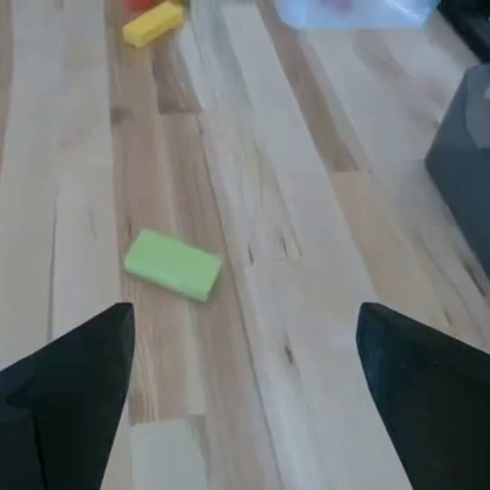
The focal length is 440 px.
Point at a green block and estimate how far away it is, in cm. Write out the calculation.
Position in the image: (164, 260)
Endpoints: (131, 247), (214, 281)
Span in the image = √((214 - 131)² + (281 - 247)²) = 90 px
Physical span ≈ 6.1 cm
Distance = focal length · physical span / span in the image = 440 · 6.1 / 90 = 29.8 cm
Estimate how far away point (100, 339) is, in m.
0.083
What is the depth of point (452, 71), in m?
0.471
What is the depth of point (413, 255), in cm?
33.0
